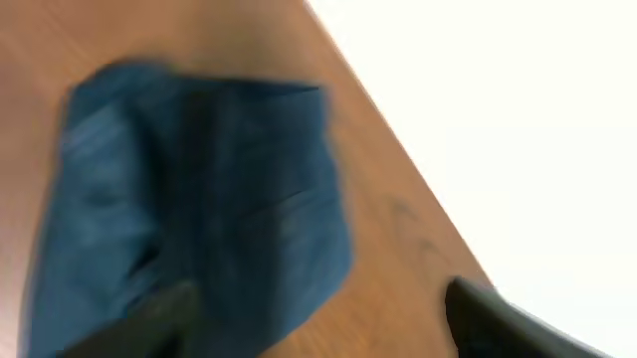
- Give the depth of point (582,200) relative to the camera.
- In camera coordinates, point (582,200) has a depth of 17.3 in.
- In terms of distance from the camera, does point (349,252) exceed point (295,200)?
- yes
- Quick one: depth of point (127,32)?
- Relative to the camera, point (127,32) sits at a depth of 12.5 in.
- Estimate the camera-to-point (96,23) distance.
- Measured from the camera, point (96,23) is 11.8 in away.
